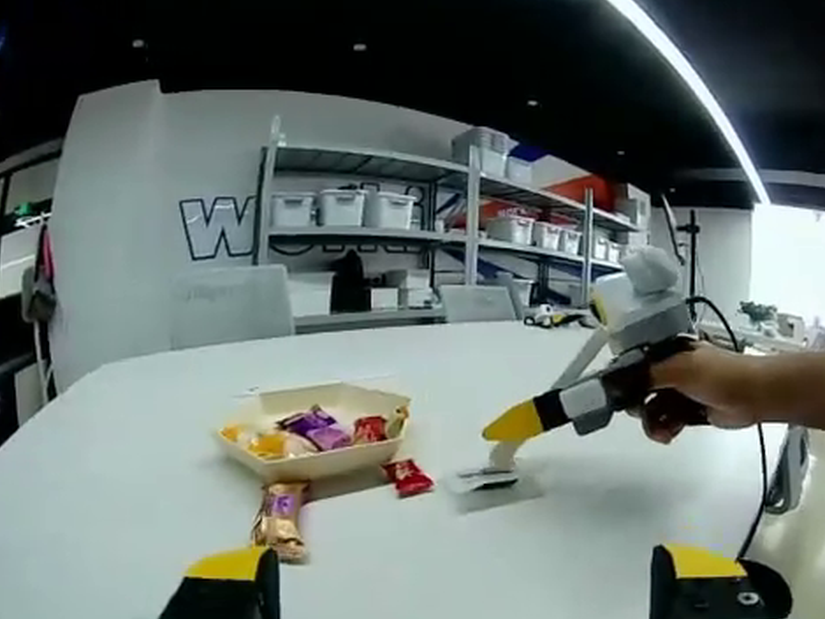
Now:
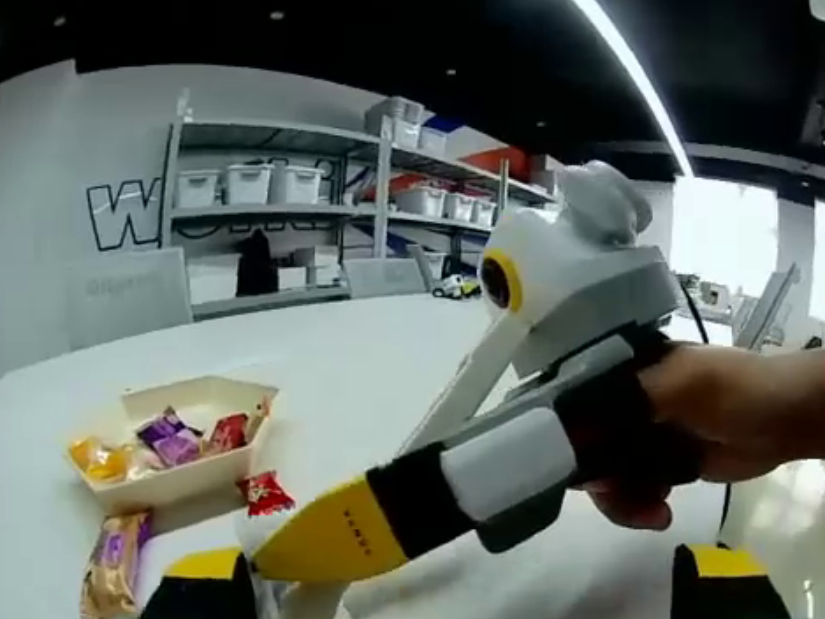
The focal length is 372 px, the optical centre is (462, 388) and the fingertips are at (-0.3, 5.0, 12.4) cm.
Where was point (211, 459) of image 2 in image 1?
[365, 446]
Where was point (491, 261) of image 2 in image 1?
[592, 300]
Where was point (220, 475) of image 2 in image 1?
[372, 458]
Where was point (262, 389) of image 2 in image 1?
[396, 398]
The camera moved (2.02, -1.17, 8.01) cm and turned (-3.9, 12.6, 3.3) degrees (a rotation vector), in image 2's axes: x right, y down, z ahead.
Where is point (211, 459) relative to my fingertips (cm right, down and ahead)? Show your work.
In image 1: (365, 446)
Lens distortion: too large to triangulate
Depth by eye ≈ 18.4 cm
Right of the camera ≈ -15.1 cm
Down from the camera ≈ 4.3 cm
From the fingertips = (right, down, depth) - fingertips = (-15.1, 4.3, 18.4) - (-0.3, 5.0, 12.4) = (-14.8, -0.7, 6.0) cm
Is that point where the fingertips would close? no
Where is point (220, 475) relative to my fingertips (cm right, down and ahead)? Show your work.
In image 1: (372, 458)
Lens distortion: too large to triangulate
Depth by eye ≈ 19.5 cm
Right of the camera ≈ -15.4 cm
Down from the camera ≈ 5.5 cm
From the fingertips = (right, down, depth) - fingertips = (-15.4, 5.5, 19.5) - (-0.3, 5.0, 12.4) = (-15.1, 0.5, 7.1) cm
Is that point where the fingertips would close? no
